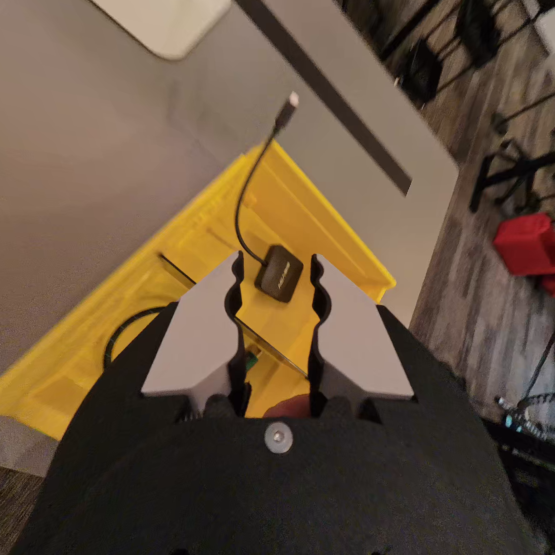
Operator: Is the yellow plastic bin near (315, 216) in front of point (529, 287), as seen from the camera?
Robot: yes
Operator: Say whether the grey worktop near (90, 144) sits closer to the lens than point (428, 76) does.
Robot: yes
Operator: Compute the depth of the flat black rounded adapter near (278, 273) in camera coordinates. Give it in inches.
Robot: approx. 11.8 inches
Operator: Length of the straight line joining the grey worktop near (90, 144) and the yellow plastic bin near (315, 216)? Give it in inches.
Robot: approx. 9.7 inches
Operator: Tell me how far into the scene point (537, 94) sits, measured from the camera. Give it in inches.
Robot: approx. 108.6 inches
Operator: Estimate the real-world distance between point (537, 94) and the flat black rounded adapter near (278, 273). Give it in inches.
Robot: approx. 177.1 inches
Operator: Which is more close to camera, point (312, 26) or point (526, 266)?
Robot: point (312, 26)
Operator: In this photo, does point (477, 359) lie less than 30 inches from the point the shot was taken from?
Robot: no
